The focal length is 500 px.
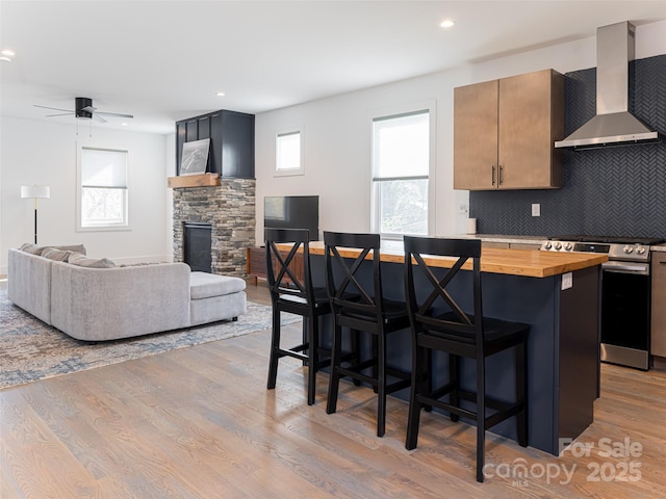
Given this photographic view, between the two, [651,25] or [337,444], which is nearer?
[337,444]

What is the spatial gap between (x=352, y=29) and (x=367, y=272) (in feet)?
7.95

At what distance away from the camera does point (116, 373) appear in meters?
3.60

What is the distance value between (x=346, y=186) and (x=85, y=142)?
18.7 ft

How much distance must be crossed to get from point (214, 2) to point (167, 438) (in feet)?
10.5

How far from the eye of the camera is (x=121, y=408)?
9.74 ft

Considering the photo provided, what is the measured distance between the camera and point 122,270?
434cm

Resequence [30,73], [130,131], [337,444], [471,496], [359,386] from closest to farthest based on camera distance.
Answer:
[471,496]
[337,444]
[359,386]
[30,73]
[130,131]

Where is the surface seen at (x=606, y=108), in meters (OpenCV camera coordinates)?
(2.35, -1.21, 4.29)

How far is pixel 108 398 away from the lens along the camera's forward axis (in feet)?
10.2

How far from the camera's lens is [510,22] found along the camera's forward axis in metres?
4.25

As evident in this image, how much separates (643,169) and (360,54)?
285 centimetres

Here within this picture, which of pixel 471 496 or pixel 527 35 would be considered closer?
pixel 471 496

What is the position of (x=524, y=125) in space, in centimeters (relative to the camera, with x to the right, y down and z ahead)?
(178, -115, 462)

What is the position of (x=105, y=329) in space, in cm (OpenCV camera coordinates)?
(-196, 68, 429)

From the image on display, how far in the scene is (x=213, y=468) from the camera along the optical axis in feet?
7.43

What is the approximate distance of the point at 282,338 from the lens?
4586 mm

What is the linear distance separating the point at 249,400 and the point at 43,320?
3.10 metres

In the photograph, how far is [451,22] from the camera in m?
4.25

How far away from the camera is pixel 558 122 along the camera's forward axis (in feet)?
15.1

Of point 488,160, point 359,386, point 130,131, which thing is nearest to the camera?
point 359,386

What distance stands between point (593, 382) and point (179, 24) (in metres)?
4.18

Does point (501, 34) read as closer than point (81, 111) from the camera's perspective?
Yes
